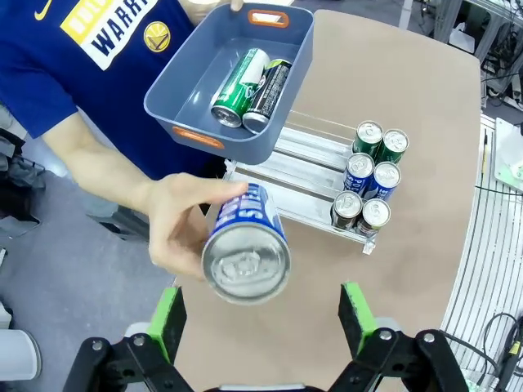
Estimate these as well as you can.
Tell me the width of the black can in the real world. I need it in meters.
Answer: 0.034 meters
For this image, determine the depth of the black can. I need it in meters.
Answer: 0.406 meters
